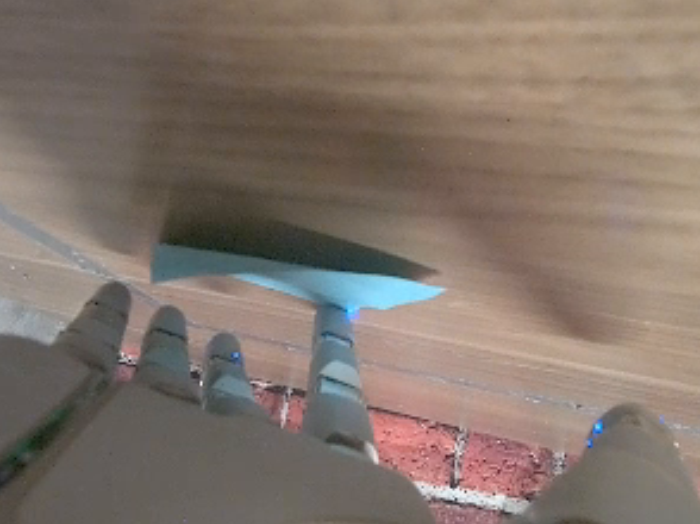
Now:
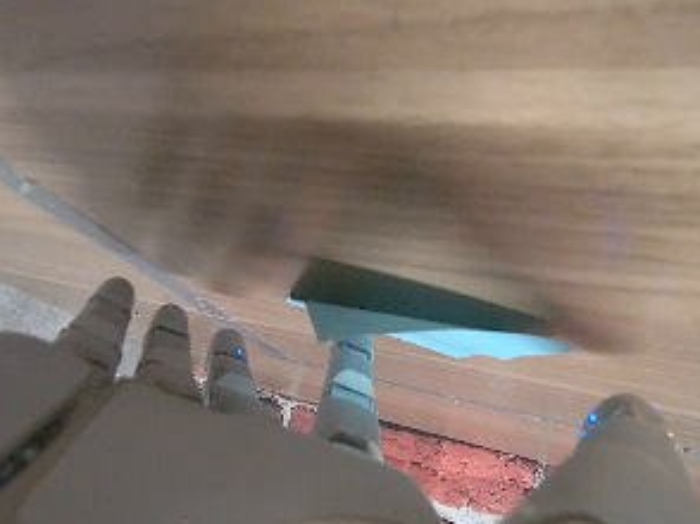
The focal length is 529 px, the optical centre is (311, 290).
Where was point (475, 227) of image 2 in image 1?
[306, 138]
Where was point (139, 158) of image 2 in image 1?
out of view
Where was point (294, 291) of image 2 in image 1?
[167, 237]
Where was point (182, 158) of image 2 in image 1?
out of view
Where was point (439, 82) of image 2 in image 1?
out of view
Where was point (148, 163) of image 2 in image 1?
out of view
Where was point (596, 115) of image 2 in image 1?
out of view
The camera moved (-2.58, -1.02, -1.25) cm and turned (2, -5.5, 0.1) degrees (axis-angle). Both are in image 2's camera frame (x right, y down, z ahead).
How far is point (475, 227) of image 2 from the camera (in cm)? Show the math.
Match in image 1: (306, 138)
Lens distortion: small, but non-square pixels can throw off triangulation
Depth by eye ≈ 11.0 cm
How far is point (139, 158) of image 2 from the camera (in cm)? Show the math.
Match in image 1: out of view, so can't triangulate
Depth by eye ≈ 12.4 cm
